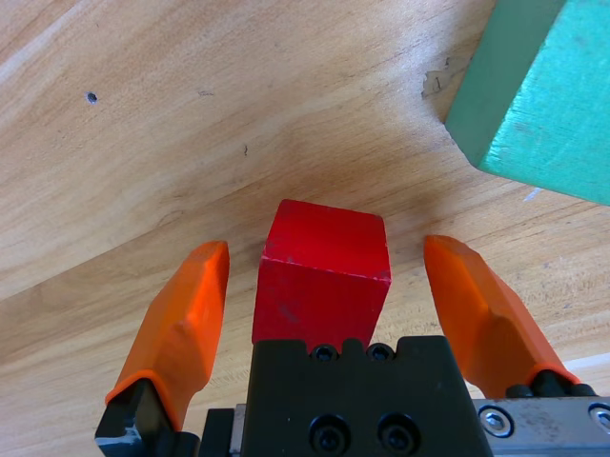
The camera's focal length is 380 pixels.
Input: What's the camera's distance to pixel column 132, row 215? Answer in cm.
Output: 15.9 cm
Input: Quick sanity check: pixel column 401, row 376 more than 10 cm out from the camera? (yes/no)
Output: no
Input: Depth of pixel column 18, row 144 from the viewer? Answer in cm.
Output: 14.8 cm
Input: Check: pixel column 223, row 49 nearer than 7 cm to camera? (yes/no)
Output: no
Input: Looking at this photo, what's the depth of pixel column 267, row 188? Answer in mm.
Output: 145 mm
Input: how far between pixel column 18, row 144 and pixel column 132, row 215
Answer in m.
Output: 0.051 m
